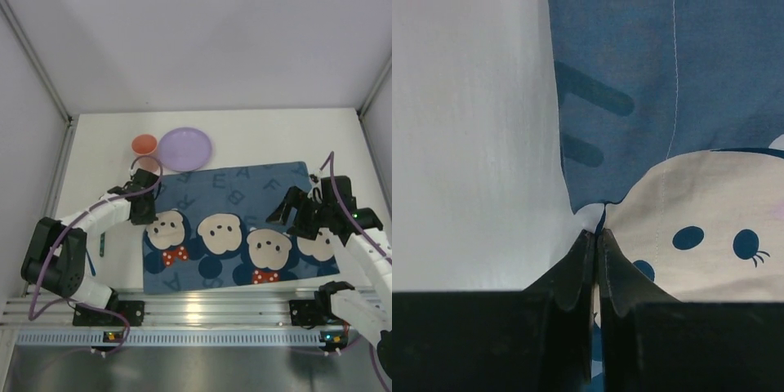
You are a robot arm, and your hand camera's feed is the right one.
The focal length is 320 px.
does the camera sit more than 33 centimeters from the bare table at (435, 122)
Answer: No.
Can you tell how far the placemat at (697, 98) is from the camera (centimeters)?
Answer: The placemat at (697, 98) sits about 13.1 centimeters away.
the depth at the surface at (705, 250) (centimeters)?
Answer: Depth: 16.2 centimeters.
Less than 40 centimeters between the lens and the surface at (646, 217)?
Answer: Yes.
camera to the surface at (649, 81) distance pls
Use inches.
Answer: Around 5.0 inches.
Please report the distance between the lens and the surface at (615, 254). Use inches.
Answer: It's roughly 4.2 inches from the lens.
